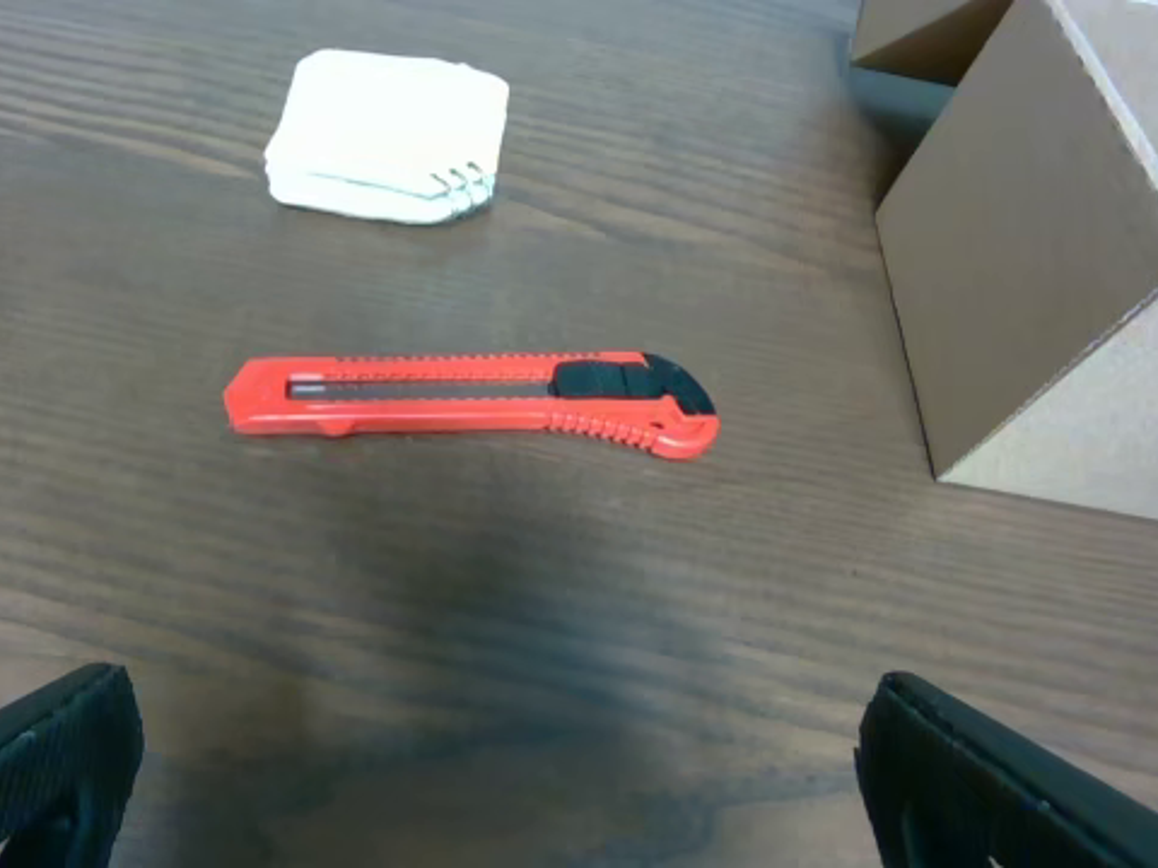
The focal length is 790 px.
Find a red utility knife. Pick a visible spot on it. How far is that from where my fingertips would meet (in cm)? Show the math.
Where the fingertips would meet: at (490, 713), depth ≈ 9.5 cm
Red utility knife: at (626, 399), depth ≈ 24.0 cm
Forward = object depth - fingertip depth = 24.0 - 9.5 = 14.5 cm
Right of the fingertips ≈ 4.0 cm
Down from the fingertips ≈ -4.5 cm
Total distance = √(forward² + right² + down²) = √(14.5² + 4.0² + (-4.5)²) = 15.7 cm
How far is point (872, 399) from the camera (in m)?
0.27
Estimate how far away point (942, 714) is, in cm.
8.2
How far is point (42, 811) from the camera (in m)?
0.08
